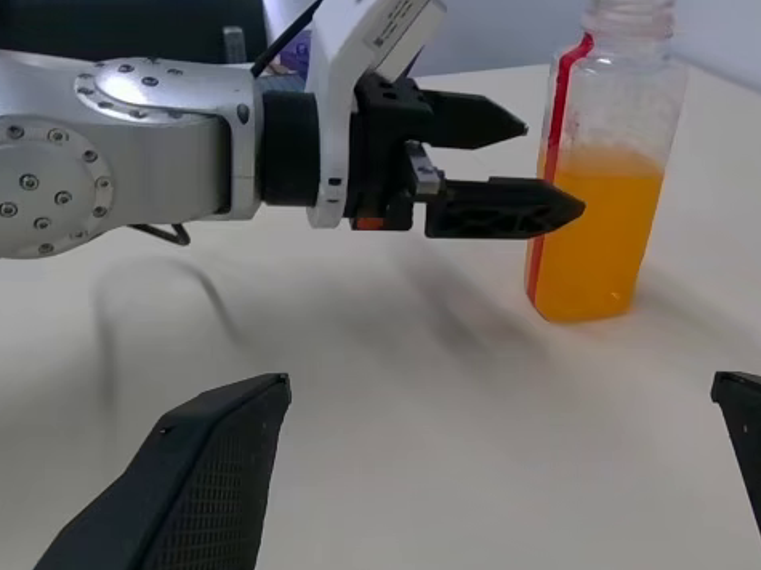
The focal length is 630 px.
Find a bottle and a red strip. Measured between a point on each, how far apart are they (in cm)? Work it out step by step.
Bottle: pixel (619, 84), depth ≈ 27.0 cm
Red strip: pixel (580, 52), depth ≈ 26.8 cm
Offset across the image ≈ 2.1 cm
Depth offset = 27.0 - 26.8 = 0.2 cm
Straight-line distance = √(offset across the image² + depth offset²) = √(2.1² + 0.2²) = 2.1 cm
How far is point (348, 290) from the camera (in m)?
0.364
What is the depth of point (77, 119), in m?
0.221
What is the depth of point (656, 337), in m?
0.345
